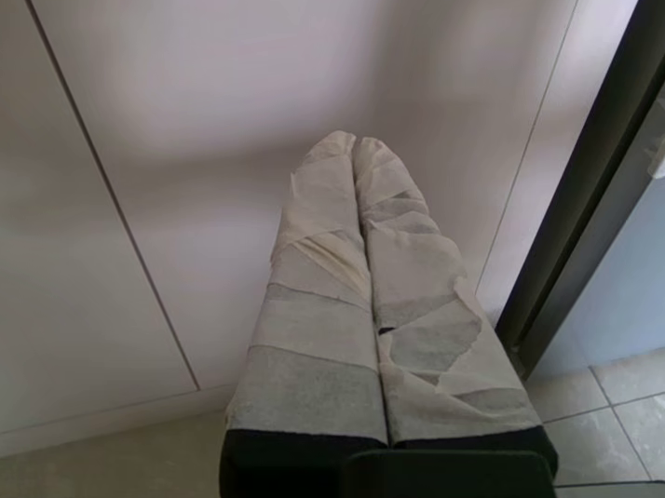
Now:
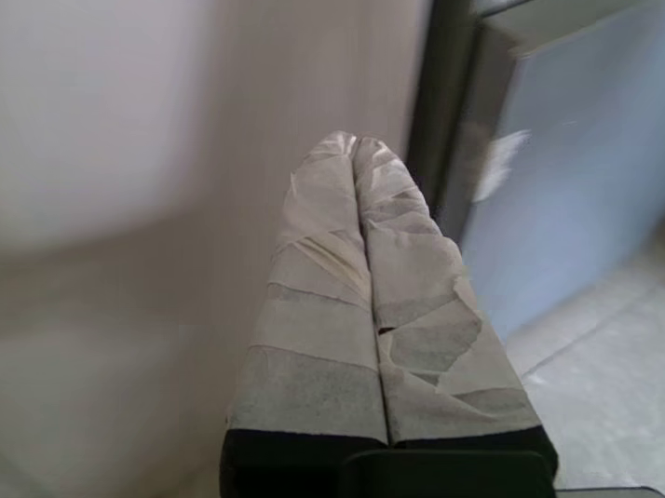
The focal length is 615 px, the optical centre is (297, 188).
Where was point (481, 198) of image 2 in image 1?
[659, 176]
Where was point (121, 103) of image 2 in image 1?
[364, 0]
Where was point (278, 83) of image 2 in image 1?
[496, 15]
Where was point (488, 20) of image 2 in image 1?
out of view
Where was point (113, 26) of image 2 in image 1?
out of view
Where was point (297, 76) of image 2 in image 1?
[515, 13]
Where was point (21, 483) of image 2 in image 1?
[175, 339]
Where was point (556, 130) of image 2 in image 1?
out of view
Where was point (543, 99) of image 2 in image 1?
out of view
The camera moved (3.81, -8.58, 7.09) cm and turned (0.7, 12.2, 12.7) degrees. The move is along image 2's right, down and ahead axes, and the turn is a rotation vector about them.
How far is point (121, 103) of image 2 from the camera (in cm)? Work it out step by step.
In image 1: (364, 0)
Lens distortion: small
Corrected for the turn = (364, 0) rotated by (-0.7, -12.2, -12.7) degrees = (191, 11)
Parallax in y = 11 - 103 = -92 px
Pixels from centre = 11 - 188 = -177 px
Depth = (focal length · move down - pixels from centre · move ahead) / parallax = (615 · (-8.58) - (-177) · 7.09) / (-92) = (-5276.7 - (-1254.93)) / (-92) = -4021.77 / (-92) = 43.7 cm
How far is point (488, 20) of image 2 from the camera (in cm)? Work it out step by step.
In image 1: out of view, so can't triangulate
Estimated depth ≈ 53.7 cm
